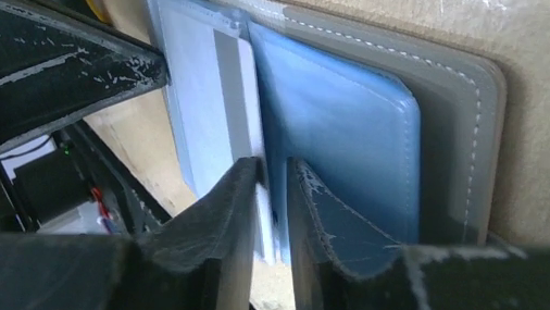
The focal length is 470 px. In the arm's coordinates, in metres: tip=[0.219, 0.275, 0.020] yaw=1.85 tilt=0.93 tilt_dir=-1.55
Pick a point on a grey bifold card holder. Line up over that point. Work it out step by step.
Grey bifold card holder: at (451, 79)
Where the gripper would land: (282, 163)
Offset right in the image ≈ 0.046 m
Offset up in the image ≈ 0.054 m
Image right, in the arm's axes = (cos(yaw), sin(yaw)) = (cos(1.85), sin(1.85)) = (-0.276, 0.961)
Image up, in the arm's axes = (-sin(yaw), cos(yaw)) = (-0.961, -0.276)
Move = offset right × image right + offset up × image up = 0.046 × (-0.276, 0.961) + 0.054 × (-0.961, -0.276) = (-0.065, 0.029) m
Target = tip + move = (0.219, 0.275) + (-0.065, 0.029) = (0.154, 0.304) m
Distance to move = √((-0.065)² + 0.029²) = 0.071 m
Lined up before moving (within 0.02 m)? 0.071 ≥ 0.02, so no
